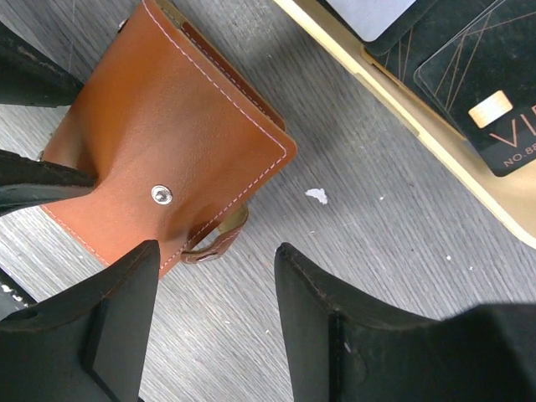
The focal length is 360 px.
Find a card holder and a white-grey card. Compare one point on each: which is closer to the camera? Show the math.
Card holder: pixel (170, 129), depth ≈ 13.1 cm
White-grey card: pixel (368, 25), depth ≈ 11.1 cm
Depths: 11.1 < 13.1
Closer to the camera: white-grey card
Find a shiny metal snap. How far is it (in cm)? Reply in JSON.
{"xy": [160, 192], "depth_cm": 14.4}
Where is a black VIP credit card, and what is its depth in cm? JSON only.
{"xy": [501, 79], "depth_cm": 11.6}
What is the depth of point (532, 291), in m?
0.165
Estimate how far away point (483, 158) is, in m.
0.129
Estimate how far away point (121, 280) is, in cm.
10.0
